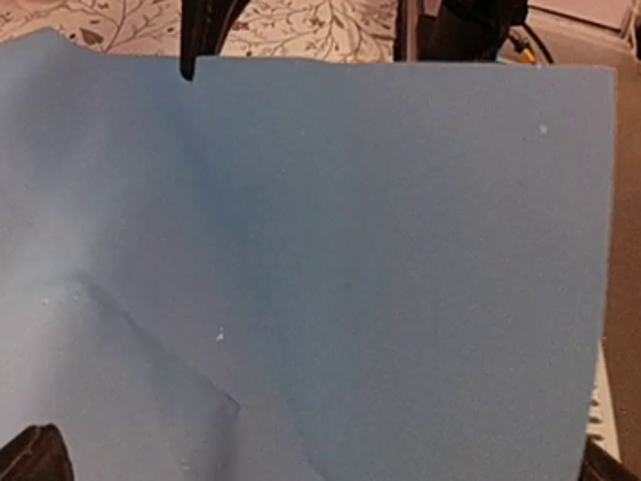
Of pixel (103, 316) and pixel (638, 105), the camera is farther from pixel (638, 105).
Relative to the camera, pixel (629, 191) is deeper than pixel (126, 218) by four inches.
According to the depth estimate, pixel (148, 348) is twelve inches from the camera.
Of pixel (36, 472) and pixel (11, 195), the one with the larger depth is pixel (11, 195).
